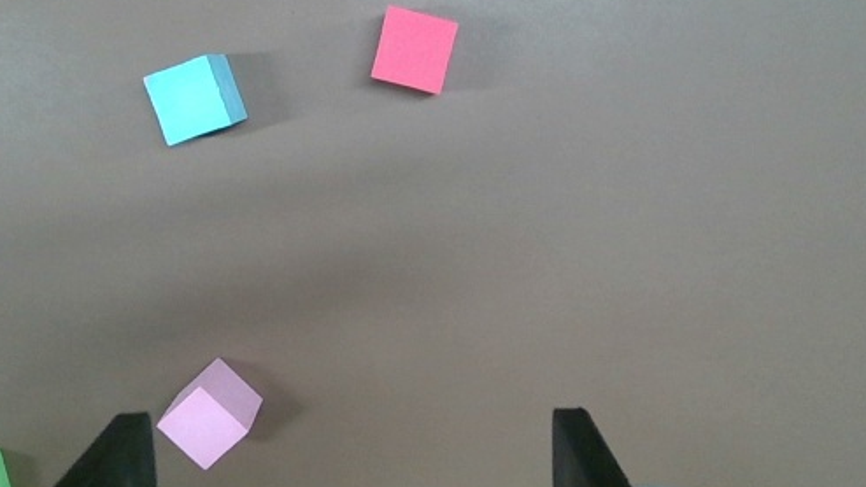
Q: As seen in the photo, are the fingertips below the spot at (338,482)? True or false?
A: False
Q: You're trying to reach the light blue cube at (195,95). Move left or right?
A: left
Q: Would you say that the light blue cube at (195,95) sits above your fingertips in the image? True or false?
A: True
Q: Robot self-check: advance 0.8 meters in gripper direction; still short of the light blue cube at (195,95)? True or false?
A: False
